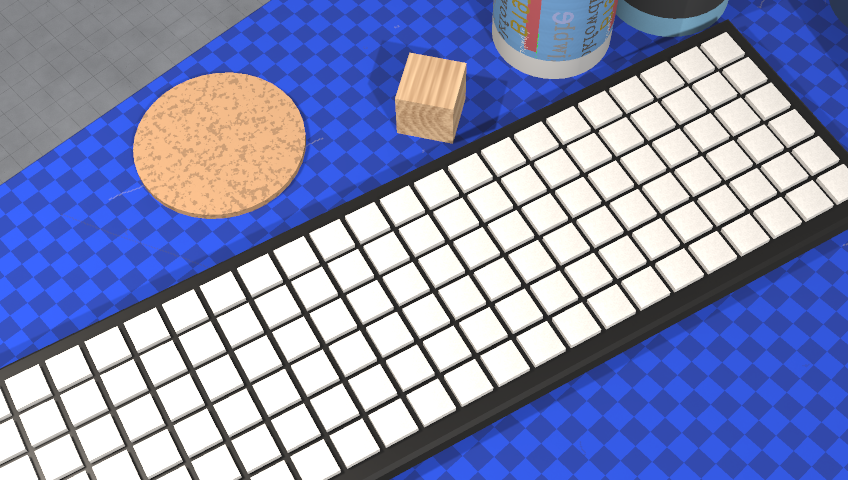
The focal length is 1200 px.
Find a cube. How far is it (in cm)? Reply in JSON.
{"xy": [430, 97], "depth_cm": 59.2}
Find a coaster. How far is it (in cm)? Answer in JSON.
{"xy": [219, 145], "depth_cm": 61.1}
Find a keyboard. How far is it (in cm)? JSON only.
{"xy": [446, 287], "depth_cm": 55.4}
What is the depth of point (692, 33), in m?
0.647
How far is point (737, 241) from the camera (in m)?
0.564
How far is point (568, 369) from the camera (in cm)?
53.7
